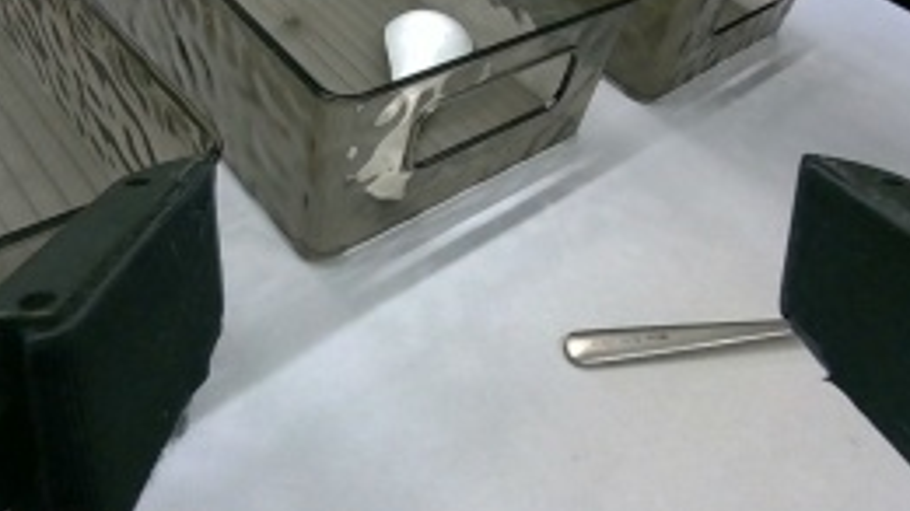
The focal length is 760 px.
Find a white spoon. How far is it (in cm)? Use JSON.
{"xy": [425, 47], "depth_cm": 34.4}
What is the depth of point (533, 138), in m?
0.32
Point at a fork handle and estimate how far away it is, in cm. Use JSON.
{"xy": [673, 341], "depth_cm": 27.0}
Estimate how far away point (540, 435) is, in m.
0.24
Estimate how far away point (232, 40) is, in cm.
25.1
